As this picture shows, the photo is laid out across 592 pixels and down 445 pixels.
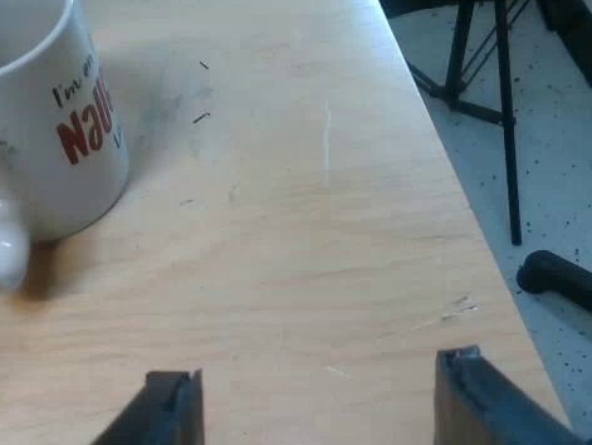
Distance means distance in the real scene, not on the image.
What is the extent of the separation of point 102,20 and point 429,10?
1194 mm

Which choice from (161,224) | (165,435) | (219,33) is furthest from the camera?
(219,33)

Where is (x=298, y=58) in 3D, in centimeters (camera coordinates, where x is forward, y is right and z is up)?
(40.9, 0.1, 8.7)

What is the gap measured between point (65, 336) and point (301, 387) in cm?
9.9

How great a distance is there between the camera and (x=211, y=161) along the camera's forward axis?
0.368 m

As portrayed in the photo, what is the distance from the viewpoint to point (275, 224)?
344 millimetres

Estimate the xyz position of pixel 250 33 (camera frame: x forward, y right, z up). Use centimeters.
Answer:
(42.3, -2.5, 10.3)

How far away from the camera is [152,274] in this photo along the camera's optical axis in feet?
1.083

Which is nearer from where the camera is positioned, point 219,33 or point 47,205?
point 47,205

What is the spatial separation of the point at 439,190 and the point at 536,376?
9.8 cm

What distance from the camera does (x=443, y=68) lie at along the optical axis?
1.426 m

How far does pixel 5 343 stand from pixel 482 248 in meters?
0.203

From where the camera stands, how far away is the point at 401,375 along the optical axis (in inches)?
11.72

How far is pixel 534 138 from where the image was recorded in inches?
52.90

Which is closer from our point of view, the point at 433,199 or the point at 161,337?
the point at 161,337

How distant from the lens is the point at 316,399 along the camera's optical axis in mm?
293

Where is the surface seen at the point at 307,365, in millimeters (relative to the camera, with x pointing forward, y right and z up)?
(301, 4, -56)

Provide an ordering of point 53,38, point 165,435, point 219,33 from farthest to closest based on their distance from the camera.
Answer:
1. point 219,33
2. point 53,38
3. point 165,435

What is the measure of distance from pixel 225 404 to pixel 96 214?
107 millimetres

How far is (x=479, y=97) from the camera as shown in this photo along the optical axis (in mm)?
1370

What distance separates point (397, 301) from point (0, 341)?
163mm

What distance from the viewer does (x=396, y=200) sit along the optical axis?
350 millimetres
